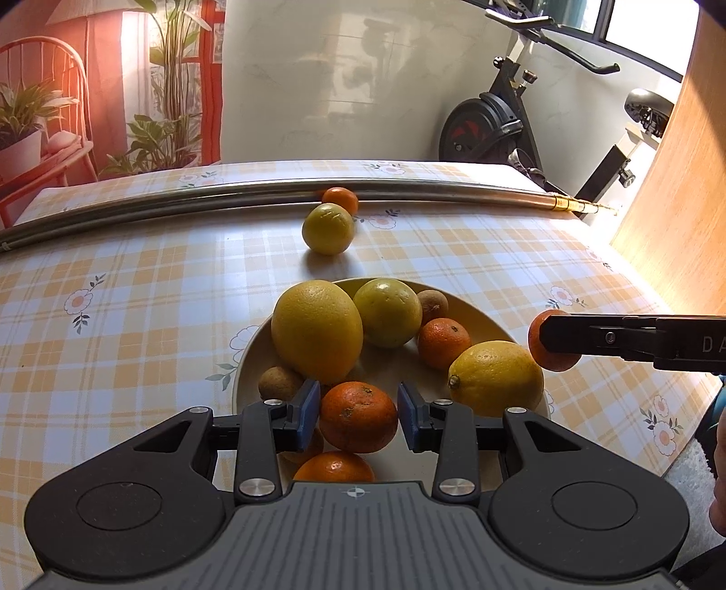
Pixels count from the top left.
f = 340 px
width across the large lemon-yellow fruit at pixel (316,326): 54 millimetres
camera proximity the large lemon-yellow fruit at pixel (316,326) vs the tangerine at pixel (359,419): the tangerine
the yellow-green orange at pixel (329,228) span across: 46 millimetres
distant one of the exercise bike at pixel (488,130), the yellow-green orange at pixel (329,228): the exercise bike
